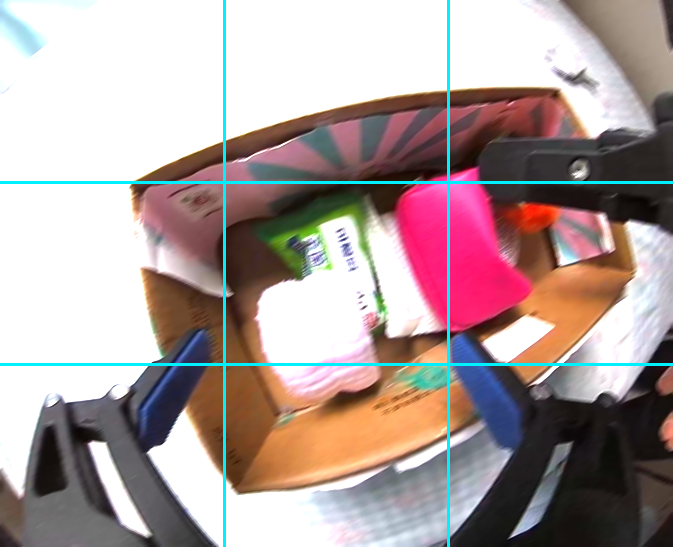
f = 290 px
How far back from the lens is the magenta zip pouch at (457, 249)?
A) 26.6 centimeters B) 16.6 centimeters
B
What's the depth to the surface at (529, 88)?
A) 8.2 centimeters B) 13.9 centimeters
B
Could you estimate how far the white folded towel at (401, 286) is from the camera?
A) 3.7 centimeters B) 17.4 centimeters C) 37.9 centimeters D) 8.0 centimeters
B
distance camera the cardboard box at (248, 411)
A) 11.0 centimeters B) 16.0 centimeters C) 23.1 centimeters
B
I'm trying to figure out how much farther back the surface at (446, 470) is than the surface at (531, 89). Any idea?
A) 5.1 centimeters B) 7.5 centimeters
B
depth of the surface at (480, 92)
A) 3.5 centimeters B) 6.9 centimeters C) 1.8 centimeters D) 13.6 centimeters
D
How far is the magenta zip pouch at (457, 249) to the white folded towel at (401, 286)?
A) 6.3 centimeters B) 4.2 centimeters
B
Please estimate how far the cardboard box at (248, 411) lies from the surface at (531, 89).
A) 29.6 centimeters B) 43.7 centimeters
A
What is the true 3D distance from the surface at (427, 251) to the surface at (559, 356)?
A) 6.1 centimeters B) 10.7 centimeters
B
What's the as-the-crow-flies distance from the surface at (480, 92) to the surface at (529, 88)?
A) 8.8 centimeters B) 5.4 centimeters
B
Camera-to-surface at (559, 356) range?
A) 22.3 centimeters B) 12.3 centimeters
B
